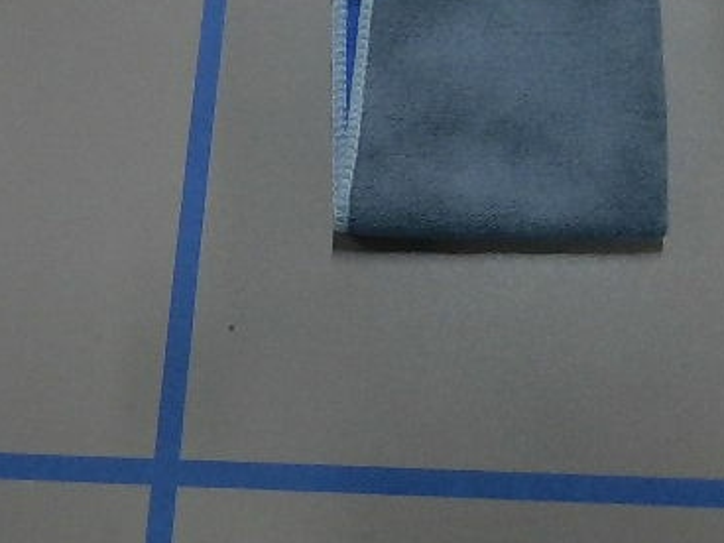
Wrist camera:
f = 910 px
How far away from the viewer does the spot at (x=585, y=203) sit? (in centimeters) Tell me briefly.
34.3 centimetres.
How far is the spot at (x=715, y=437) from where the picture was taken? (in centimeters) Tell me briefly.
Looks like 32.4 centimetres.
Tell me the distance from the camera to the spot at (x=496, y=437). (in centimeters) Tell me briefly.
Maybe 33.0 centimetres.
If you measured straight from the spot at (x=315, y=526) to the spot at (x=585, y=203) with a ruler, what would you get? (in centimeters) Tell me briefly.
roughly 15.5 centimetres
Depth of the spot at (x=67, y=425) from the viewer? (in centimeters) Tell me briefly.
34.4 centimetres from the camera.
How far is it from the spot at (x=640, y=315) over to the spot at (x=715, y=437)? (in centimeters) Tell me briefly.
Best guess: 5.0 centimetres.
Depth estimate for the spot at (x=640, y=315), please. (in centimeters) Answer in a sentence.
The spot at (x=640, y=315) sits about 33.9 centimetres away.
